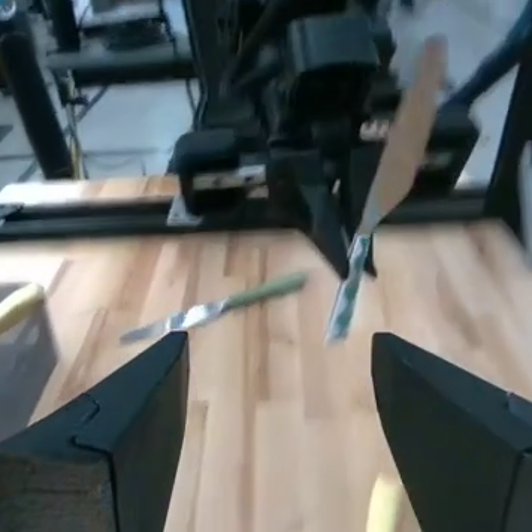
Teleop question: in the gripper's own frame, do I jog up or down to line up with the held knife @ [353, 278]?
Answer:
down
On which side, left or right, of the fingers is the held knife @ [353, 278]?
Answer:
right
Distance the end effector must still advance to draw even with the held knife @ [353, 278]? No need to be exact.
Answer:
roughly 150 millimeters
